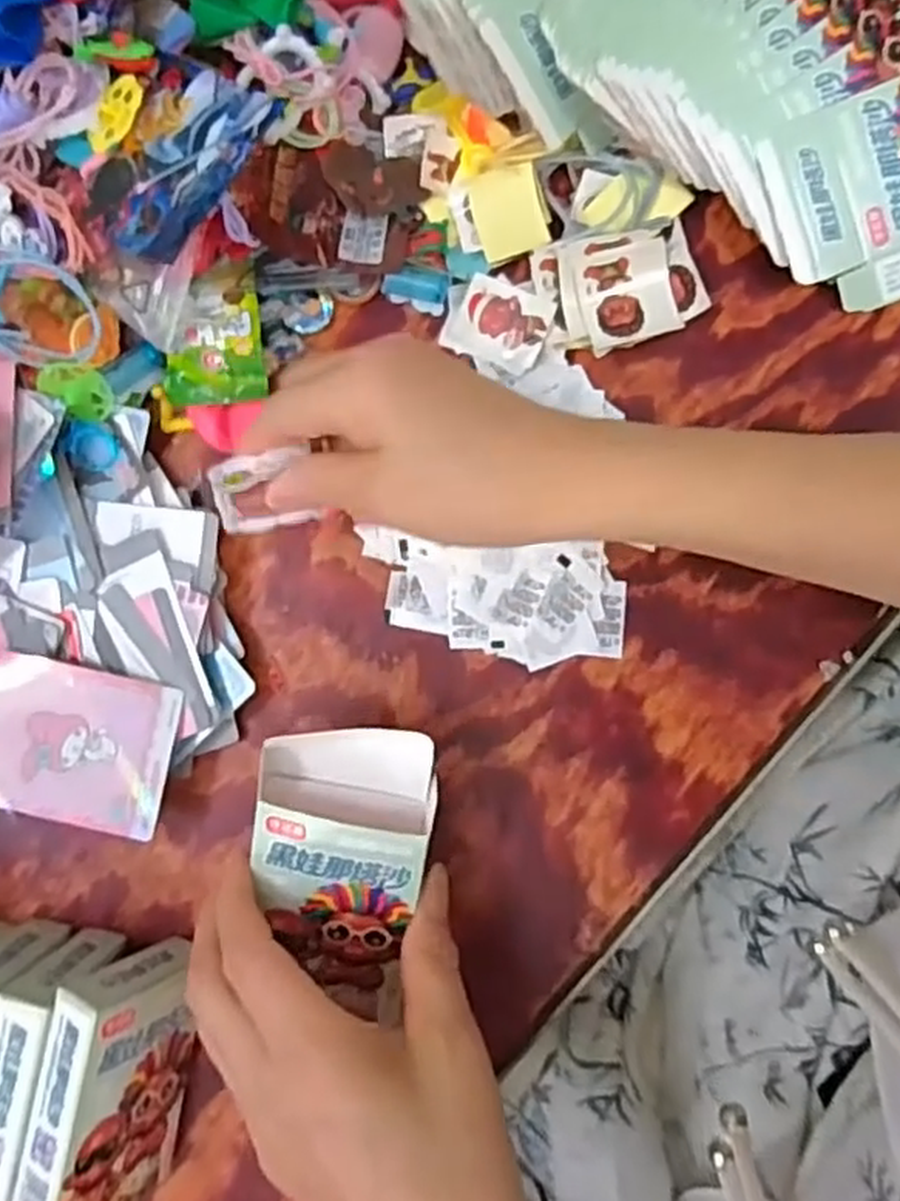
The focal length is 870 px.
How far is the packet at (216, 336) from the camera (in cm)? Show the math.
Edge pixels: (227, 264), (227, 404)
Physical size ~ 6.3 cm
Size in the image = 404 - 264 = 140 px
Depth = focal length * physical size / size in the image = 870 * 6.3 / 140 = 39.1 cm
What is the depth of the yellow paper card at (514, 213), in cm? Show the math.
Edge pixels: (490, 167), (516, 258)
Physical size ~ 4.1 cm
Size in the image = sqrt((516 - 490)**2 + (258 - 167)**2) = 95 px
Depth = focal length * physical size / size in the image = 870 * 4.1 / 95 = 37.5 cm
